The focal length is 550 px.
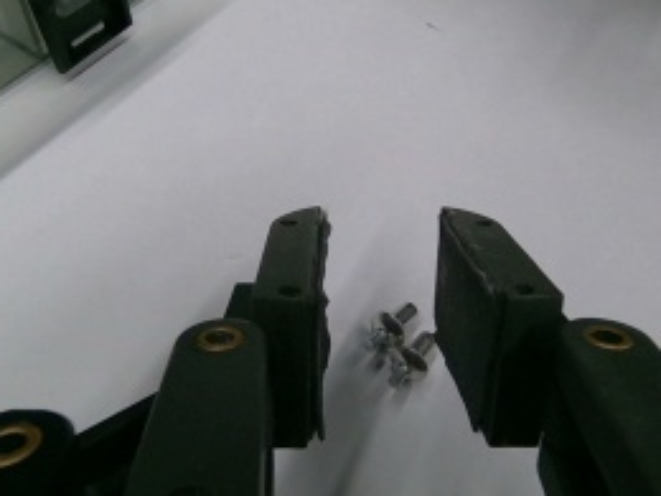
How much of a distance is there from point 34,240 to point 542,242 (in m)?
0.131

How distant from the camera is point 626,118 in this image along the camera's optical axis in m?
0.187

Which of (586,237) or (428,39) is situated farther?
(428,39)

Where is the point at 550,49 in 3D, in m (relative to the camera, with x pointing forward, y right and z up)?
(0.200, 0.081, 0.073)

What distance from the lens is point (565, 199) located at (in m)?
0.162

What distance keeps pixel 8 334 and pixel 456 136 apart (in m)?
0.130

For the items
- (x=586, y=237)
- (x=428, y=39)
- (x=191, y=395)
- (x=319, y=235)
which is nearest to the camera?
(x=191, y=395)

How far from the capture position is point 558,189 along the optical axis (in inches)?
6.47

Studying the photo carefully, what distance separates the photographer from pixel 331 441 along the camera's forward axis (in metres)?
0.116

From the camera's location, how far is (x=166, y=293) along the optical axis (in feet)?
0.419

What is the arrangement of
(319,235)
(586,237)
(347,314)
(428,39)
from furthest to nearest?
(428,39) > (586,237) > (347,314) > (319,235)

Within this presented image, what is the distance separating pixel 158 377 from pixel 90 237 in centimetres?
3.9

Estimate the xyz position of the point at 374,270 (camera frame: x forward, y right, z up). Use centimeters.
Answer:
(13.9, 1.1, -0.6)

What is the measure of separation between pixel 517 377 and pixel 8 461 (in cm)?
6.4

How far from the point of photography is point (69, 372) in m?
0.115

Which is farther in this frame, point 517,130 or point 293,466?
point 517,130

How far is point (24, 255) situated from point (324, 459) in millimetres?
82

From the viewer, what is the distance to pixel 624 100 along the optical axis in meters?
0.192

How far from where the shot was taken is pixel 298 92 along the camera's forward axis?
168 millimetres

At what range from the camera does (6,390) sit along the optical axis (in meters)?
0.112

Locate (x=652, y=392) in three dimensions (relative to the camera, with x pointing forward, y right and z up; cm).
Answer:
(6.0, 3.6, -1.6)

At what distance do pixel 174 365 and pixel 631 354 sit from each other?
5.6 cm

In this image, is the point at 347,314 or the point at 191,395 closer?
the point at 191,395
